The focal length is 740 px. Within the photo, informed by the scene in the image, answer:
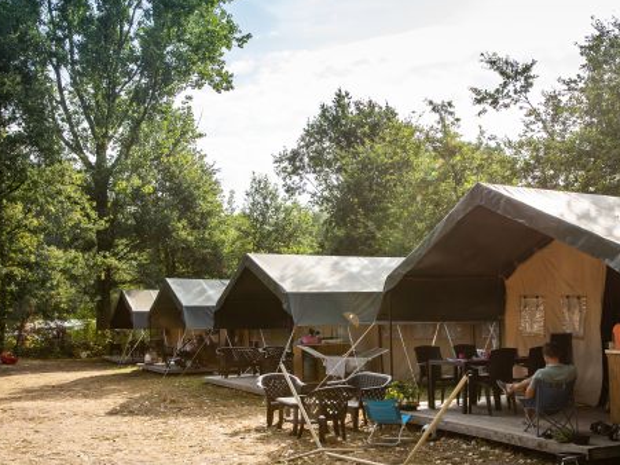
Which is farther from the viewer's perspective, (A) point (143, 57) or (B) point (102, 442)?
(A) point (143, 57)

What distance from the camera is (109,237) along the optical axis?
32.9 metres

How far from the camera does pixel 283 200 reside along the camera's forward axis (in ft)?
126

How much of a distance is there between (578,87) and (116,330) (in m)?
20.8

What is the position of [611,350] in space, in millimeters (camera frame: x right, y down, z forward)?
(3316, 1293, 7793)

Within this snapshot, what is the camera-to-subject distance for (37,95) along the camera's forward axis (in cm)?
2793

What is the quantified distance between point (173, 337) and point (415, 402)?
1710 cm

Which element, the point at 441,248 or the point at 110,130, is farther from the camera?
the point at 110,130

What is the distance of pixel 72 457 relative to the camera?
872 cm

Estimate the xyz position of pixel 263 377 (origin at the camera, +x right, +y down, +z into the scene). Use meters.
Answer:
(-0.64, 2.01, 10.20)

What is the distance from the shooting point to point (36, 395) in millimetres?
16292

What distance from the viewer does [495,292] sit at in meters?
11.7

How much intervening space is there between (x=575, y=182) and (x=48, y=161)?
19.0 m

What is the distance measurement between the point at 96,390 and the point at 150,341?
8.59m

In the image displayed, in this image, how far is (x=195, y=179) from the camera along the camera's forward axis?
3358 centimetres

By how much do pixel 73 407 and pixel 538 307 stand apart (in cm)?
860

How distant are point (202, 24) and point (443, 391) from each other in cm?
2284

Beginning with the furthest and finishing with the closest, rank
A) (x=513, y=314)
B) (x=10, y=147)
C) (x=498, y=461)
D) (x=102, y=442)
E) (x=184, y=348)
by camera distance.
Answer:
1. (x=10, y=147)
2. (x=184, y=348)
3. (x=513, y=314)
4. (x=102, y=442)
5. (x=498, y=461)

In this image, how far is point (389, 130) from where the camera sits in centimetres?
3197

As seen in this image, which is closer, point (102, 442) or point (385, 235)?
point (102, 442)

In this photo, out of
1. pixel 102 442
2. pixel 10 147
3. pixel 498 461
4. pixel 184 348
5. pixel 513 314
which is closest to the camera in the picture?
pixel 498 461

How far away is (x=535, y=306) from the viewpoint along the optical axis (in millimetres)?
10941

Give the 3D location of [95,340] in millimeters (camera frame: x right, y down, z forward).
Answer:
(-9187, 4685, 32595)
